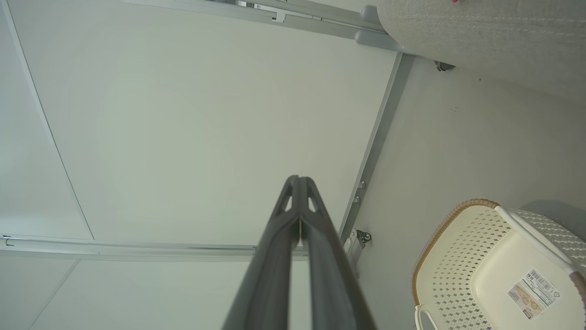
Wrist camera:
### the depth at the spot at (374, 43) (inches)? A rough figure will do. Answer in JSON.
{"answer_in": 28}

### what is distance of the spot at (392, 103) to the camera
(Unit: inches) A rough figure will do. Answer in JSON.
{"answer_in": 33}

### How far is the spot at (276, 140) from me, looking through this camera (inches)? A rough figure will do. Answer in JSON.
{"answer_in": 34}

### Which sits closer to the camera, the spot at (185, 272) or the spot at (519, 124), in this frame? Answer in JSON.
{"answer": "spot at (519, 124)"}

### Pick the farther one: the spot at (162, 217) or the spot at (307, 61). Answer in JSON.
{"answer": "spot at (162, 217)"}

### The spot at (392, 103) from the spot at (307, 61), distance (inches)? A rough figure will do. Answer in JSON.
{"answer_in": 14}

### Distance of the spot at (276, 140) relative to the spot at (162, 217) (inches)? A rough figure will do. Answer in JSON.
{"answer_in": 25}

